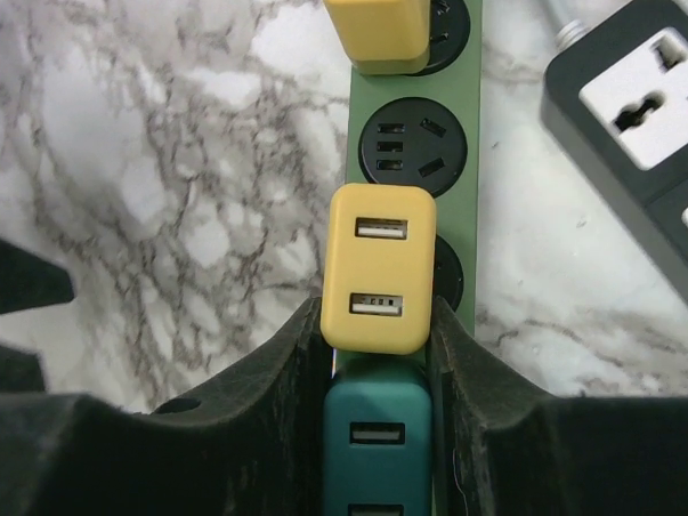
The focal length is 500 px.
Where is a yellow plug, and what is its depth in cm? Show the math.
Position in the image: (378, 279)
Edge pixels: (325, 265), (432, 272)
Apparent size = sqrt((432 - 325)**2 + (272 - 265)**2) = 107 px
Physical size ~ 2.5 cm
Distance from the camera = focal length * physical size / apparent size = 500 * 2.5 / 107 = 11.7 cm
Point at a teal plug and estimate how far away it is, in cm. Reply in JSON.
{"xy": [378, 446], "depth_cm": 4.6}
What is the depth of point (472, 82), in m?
0.17
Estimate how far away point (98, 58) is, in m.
0.25
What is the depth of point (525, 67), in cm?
19.5
